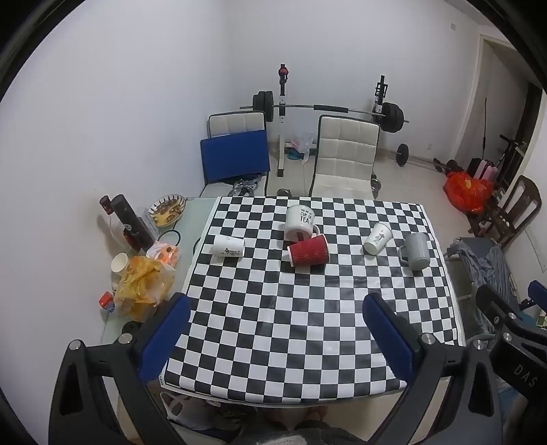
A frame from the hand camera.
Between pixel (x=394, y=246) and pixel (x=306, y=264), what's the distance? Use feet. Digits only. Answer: 1
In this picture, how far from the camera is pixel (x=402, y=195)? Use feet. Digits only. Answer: 6
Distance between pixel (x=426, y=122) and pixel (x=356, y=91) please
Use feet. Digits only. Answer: 4
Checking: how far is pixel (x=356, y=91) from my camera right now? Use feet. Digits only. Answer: 6
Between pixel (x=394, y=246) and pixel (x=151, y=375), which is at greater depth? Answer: pixel (x=394, y=246)
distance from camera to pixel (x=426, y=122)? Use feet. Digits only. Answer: 6
